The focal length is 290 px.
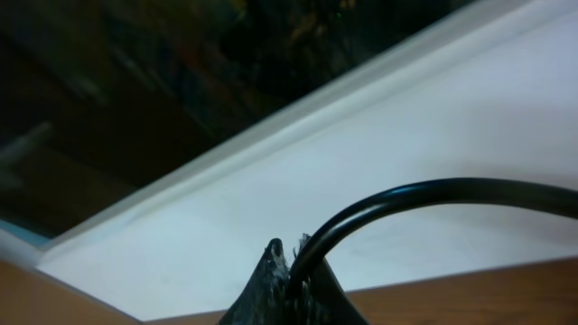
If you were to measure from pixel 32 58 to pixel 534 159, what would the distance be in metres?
1.251

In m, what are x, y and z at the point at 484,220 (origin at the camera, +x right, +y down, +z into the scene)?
(0.263, 0.079, 0.385)

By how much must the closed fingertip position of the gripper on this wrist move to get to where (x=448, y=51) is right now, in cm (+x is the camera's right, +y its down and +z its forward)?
(15.0, -13.7, 17.4)

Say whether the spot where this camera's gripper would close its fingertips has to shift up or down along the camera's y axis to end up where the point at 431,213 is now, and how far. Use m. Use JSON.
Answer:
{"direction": "down", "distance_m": 0.036}

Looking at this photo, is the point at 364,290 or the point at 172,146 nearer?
the point at 364,290

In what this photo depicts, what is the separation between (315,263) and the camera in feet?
0.240

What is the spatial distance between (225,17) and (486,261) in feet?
2.492

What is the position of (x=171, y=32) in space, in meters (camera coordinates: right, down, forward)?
(-0.314, -0.350, 0.794)

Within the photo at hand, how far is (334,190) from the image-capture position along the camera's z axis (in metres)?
0.396

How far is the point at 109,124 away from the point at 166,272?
0.638m

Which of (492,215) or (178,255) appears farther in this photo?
(178,255)

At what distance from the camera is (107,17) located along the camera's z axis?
793mm

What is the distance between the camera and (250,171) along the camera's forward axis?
0.404 m

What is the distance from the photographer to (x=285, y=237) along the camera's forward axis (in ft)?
1.591

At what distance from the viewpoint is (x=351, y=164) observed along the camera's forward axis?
14.33 inches

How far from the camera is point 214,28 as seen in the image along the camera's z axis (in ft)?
2.523

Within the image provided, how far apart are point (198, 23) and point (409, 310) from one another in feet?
2.635

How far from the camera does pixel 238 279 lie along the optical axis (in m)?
0.610

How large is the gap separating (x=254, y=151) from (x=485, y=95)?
26.0 centimetres

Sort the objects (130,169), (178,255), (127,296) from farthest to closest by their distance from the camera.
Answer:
(130,169) > (127,296) > (178,255)

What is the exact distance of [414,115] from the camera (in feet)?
1.007

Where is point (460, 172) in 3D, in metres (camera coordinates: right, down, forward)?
(0.205, 0.014, 0.343)

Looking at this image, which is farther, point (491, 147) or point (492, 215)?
point (492, 215)

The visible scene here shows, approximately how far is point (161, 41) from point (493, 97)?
2.672 feet

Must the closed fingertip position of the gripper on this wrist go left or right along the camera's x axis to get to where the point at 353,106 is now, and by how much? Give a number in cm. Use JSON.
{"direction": "right", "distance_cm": 7.3}

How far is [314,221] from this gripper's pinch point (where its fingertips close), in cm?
35.7

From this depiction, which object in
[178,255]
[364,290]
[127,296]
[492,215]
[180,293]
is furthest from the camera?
[127,296]
